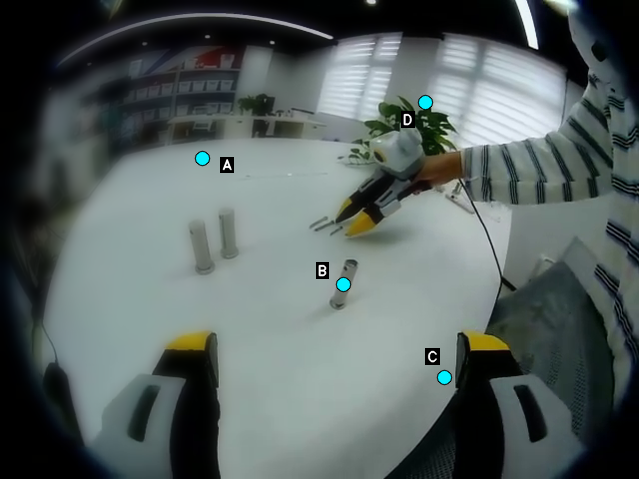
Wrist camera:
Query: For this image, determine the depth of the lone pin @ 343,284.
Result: 8.5 in
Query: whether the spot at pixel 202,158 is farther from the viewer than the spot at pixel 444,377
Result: Yes
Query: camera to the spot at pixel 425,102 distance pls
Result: 83.0 in
